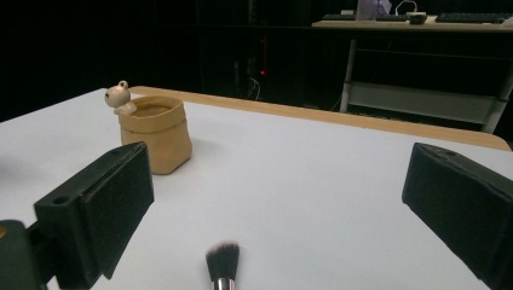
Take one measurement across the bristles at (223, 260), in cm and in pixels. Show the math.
Real size ≈ 2.3 cm
Opposite edges: (207, 262), (237, 260)
Size in the image = √((237 − 207)² + (262 − 260)²) = 30 px
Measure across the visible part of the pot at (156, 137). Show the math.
Real size ≈ 7.8 cm
Opposite edges: (121, 142), (186, 129)
Size in the image = √((186 − 121)² + (142 − 129)²) = 66 px
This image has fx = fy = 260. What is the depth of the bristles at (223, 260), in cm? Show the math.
Distance from the camera = focal length × real size / size in the image = 260 × 2.3 / 30 = 19.9 cm
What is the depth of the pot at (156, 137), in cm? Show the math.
Distance from the camera = focal length × real size / size in the image = 260 × 7.8 / 66 = 30.7 cm
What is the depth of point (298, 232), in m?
0.23
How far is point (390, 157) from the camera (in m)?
0.33
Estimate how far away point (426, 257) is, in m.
0.20
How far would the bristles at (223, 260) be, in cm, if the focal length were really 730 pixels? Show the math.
Distance from the camera = focal length × real size / size in the image = 730 × 2.3 / 30 = 56.0 cm
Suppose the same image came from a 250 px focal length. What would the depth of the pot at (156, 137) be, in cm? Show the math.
Distance from the camera = focal length × real size / size in the image = 250 × 7.8 / 66 = 29.5 cm
